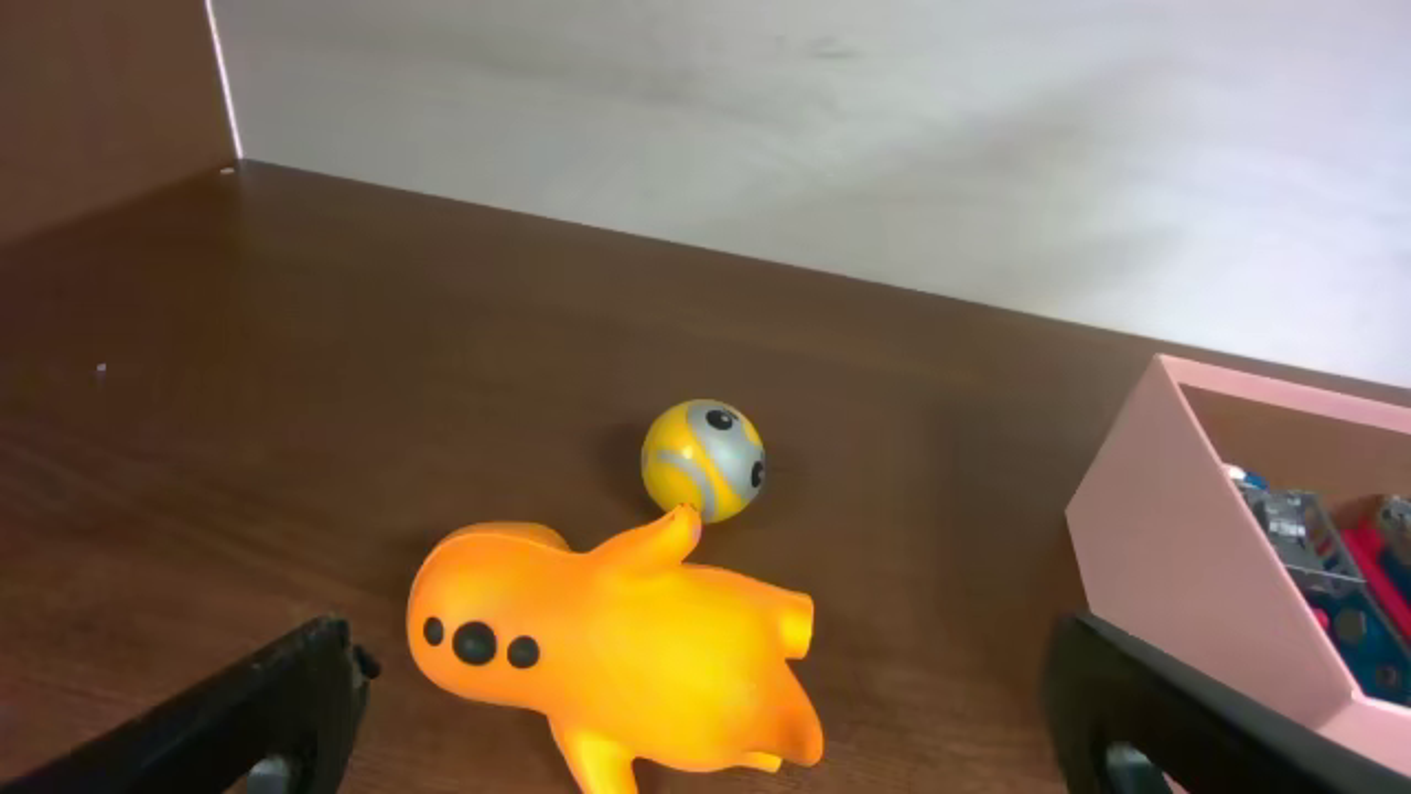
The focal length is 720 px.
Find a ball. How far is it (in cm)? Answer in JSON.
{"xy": [702, 448], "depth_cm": 30.7}
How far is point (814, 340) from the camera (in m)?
0.506
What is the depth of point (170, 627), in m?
0.262
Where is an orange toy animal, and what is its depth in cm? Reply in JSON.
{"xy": [625, 640], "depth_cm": 21.5}
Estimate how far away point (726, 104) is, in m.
0.554
